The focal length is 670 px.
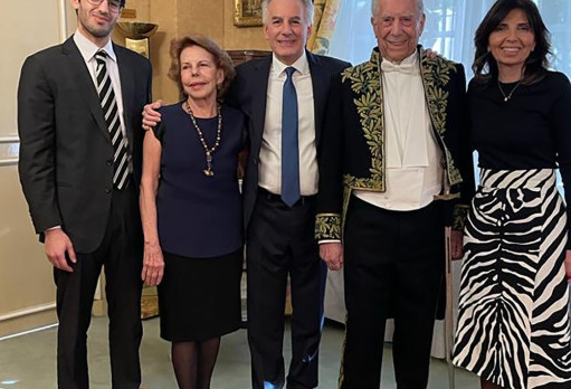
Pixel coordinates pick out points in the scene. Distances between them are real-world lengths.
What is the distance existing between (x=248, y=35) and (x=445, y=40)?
1.30 meters

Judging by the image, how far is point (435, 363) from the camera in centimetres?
313

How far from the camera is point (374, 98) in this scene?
2.08 meters

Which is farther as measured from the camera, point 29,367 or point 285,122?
point 29,367

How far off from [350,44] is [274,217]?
153cm

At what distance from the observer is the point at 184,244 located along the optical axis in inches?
85.6

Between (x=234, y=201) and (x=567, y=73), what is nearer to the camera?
(x=234, y=201)

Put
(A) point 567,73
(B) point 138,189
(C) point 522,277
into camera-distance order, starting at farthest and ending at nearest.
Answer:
(A) point 567,73 > (B) point 138,189 > (C) point 522,277

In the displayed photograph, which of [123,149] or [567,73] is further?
[567,73]

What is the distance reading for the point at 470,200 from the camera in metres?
2.16

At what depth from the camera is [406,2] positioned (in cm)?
201

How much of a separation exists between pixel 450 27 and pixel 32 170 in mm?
1951

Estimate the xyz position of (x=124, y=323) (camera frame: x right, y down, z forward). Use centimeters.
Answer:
(-58, 46, 242)

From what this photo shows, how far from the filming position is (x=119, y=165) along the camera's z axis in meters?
2.28

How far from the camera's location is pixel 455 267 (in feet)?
9.93

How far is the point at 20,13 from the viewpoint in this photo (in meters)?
3.39

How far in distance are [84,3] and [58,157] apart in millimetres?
510

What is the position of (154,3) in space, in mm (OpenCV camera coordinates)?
(-764, -1114, 3919)

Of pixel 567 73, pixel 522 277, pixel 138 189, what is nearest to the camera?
pixel 522 277

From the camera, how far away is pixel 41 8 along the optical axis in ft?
11.4

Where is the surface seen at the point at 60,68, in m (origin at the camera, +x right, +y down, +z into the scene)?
(-0.73, -0.41, 2.20)

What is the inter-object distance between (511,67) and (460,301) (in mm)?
741

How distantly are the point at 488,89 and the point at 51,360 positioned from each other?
239 cm
